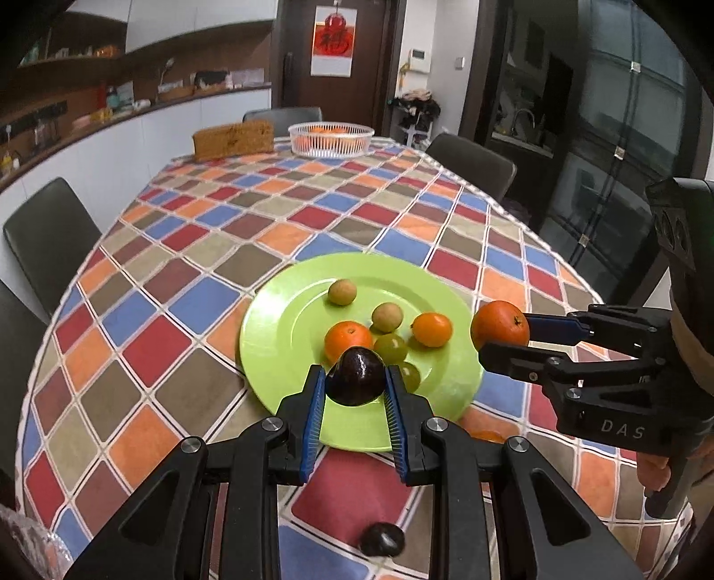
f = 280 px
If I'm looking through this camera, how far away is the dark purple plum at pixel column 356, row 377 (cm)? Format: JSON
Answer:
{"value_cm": 10.9}
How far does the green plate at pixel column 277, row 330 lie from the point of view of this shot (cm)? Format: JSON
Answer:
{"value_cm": 23.5}
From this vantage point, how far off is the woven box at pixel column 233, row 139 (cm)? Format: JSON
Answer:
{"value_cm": 65.3}
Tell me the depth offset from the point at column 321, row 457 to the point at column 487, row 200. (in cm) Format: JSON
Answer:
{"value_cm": 39.7}
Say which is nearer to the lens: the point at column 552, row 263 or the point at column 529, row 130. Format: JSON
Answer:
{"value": "point at column 552, row 263"}
